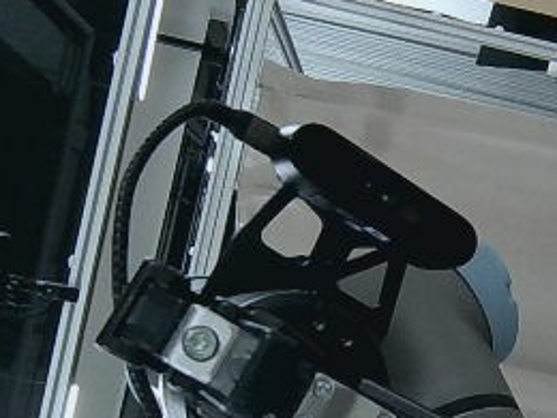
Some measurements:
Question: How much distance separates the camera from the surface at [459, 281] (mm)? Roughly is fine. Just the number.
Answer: 515

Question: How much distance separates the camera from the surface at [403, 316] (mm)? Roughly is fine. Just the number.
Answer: 481

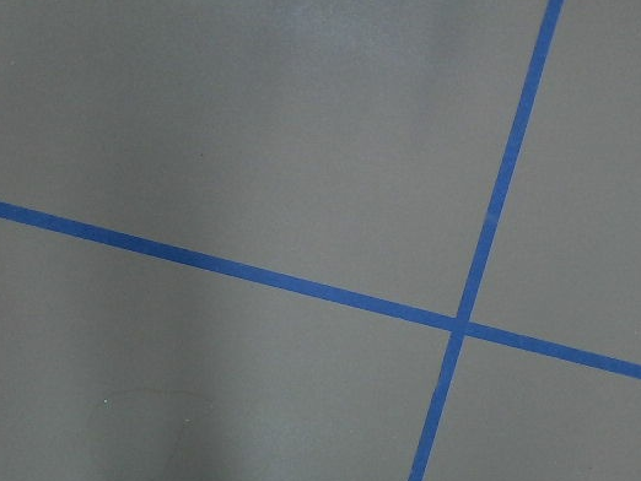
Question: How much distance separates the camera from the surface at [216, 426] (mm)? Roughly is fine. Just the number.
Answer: 388

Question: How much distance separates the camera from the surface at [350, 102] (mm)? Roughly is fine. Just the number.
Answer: 379

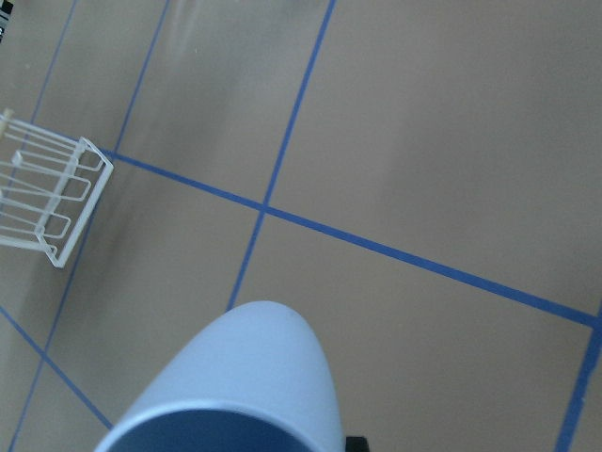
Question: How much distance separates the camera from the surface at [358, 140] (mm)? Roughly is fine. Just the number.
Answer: 542

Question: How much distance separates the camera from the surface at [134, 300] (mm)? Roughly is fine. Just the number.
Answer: 714

